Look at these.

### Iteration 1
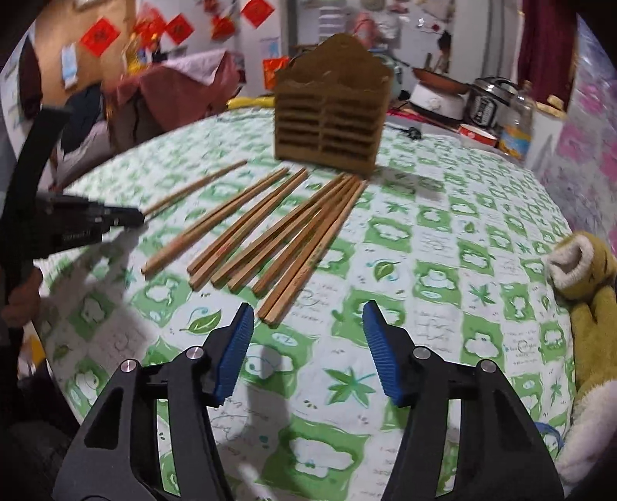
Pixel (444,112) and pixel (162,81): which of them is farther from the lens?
Pixel (162,81)
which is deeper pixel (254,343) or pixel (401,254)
Pixel (401,254)
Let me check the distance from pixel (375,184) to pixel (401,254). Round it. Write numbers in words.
Thirteen centimetres
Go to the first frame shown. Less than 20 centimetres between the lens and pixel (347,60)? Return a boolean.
False

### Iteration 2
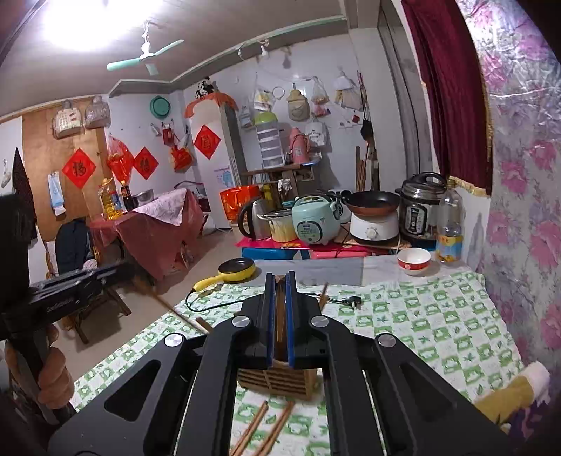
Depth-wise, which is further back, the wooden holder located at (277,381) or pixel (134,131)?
Pixel (134,131)

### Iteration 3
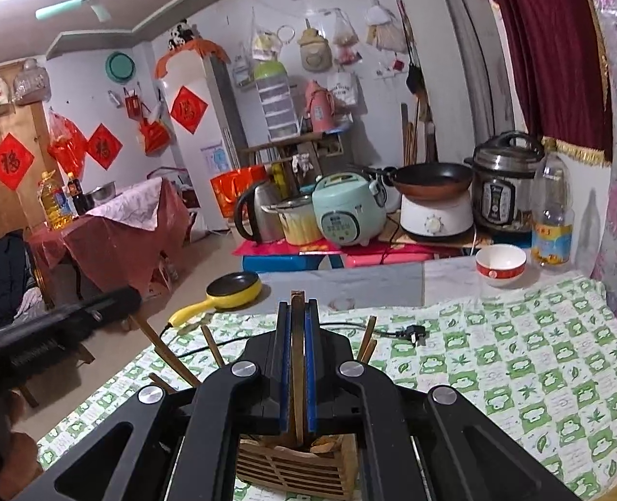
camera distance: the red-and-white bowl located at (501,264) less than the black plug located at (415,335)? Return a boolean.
False

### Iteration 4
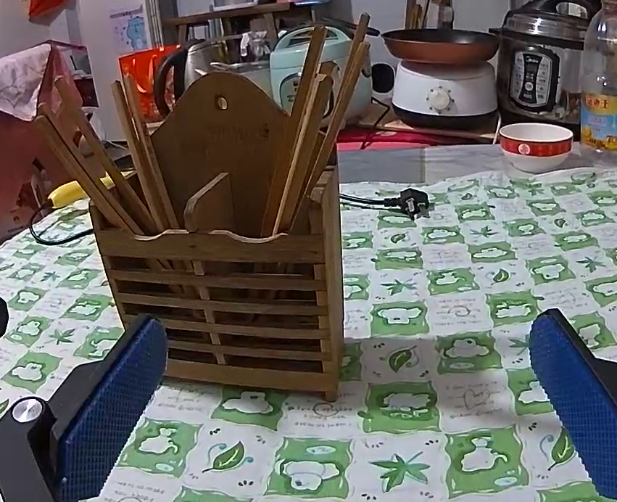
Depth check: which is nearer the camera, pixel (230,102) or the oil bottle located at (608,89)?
Pixel (230,102)
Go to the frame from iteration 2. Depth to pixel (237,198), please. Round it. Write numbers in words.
Two hundred fourteen centimetres
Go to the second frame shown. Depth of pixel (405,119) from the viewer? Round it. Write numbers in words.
One hundred seventy-one centimetres
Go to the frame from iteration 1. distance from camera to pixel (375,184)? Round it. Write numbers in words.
Twenty-nine centimetres
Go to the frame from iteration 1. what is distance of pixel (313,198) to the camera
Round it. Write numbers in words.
Twenty-five centimetres
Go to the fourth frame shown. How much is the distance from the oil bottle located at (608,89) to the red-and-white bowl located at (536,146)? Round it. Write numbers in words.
Eighteen centimetres
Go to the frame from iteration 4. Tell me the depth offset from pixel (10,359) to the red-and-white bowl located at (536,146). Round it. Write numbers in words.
Twenty-six centimetres
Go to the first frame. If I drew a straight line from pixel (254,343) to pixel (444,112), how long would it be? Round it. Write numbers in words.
Ninety-three centimetres
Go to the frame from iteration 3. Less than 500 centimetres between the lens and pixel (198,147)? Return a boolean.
True
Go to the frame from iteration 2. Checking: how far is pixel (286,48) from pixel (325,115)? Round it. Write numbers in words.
Ninety-nine centimetres
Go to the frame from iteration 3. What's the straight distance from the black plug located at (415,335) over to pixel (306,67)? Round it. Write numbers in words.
Two hundred twenty-four centimetres
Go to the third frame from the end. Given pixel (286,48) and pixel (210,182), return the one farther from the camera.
Pixel (210,182)
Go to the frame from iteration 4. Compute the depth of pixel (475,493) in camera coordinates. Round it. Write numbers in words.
Nineteen centimetres
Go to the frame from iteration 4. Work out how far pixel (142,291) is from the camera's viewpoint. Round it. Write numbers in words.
Twenty-seven centimetres
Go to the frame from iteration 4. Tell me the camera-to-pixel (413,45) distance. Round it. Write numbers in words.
Seventy-six centimetres
